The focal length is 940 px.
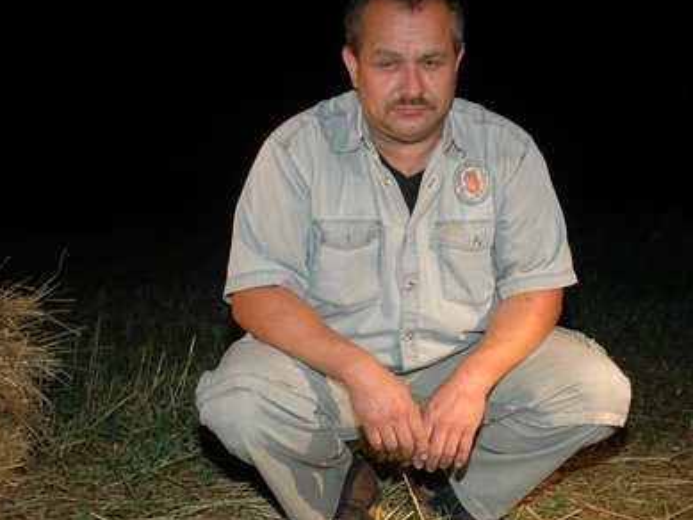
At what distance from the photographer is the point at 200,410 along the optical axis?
3.04m

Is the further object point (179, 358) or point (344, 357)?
point (179, 358)

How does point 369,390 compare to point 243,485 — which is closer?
point 369,390

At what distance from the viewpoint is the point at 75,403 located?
14.4 feet

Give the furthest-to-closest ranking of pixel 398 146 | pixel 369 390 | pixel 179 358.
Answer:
pixel 179 358 → pixel 398 146 → pixel 369 390

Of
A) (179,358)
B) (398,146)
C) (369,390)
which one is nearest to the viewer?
(369,390)

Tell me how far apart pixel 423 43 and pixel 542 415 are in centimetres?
128

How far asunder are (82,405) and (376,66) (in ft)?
7.21

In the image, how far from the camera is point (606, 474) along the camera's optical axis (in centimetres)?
371

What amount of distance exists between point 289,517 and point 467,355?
79cm

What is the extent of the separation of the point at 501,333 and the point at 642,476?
3.69 ft

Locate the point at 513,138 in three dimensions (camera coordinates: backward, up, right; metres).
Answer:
(-3.36, 0.44, 0.60)

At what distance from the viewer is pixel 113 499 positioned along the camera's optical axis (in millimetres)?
3544

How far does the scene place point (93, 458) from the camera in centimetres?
392

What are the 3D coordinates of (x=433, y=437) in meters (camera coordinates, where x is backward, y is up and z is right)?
(-2.84, -0.54, 0.27)

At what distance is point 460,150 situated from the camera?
10.9ft

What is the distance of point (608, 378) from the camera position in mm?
3022

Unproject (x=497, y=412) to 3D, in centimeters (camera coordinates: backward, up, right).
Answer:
(-321, -53, 52)

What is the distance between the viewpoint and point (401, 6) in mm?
3019

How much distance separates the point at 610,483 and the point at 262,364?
1.54 meters

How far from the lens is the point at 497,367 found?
2947 mm

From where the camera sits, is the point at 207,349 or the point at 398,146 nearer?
the point at 398,146

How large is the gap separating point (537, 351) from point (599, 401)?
304 mm
